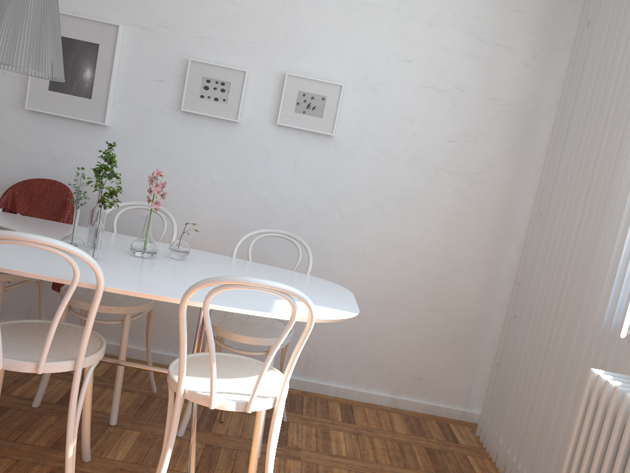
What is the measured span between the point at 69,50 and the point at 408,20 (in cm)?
178

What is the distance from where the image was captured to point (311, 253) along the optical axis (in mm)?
2613

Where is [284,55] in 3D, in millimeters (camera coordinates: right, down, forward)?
(-162, -1015, 2903)

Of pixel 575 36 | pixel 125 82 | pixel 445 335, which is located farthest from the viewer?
pixel 445 335

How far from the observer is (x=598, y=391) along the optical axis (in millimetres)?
1748

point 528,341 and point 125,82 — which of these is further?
point 125,82

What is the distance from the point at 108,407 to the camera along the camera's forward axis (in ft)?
8.19

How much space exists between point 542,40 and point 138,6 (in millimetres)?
2147

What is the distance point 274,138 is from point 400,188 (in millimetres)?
743

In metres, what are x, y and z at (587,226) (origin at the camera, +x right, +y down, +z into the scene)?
(1.13, -0.08, 2.27)

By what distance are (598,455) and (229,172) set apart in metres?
2.14

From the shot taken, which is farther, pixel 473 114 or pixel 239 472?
pixel 473 114

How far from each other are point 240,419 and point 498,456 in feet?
4.22

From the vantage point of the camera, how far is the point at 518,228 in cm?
304

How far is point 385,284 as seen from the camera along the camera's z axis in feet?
10.1

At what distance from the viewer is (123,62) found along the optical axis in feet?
9.52

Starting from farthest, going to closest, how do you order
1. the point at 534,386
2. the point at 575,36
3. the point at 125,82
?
1. the point at 125,82
2. the point at 575,36
3. the point at 534,386

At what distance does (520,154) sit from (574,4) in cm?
82

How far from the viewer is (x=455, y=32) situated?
9.51 ft

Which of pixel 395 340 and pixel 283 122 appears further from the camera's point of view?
pixel 395 340

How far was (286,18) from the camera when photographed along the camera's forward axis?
2.88 meters

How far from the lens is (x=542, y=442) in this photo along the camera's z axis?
89.9 inches

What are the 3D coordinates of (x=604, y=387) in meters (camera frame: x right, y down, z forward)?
(0.91, 0.44, 1.71)
